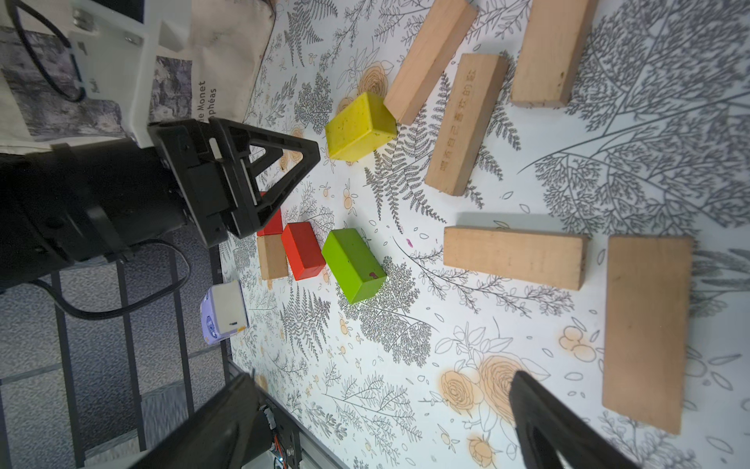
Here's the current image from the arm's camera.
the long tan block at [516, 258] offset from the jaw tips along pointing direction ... 6.4 cm
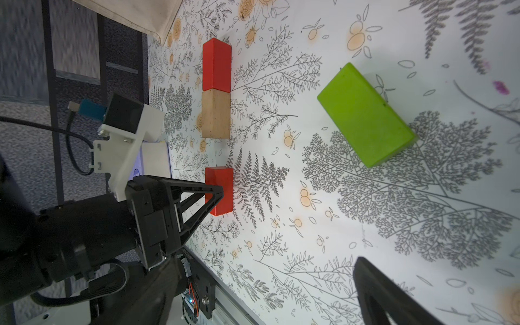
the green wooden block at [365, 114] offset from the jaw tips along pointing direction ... 5.5 cm
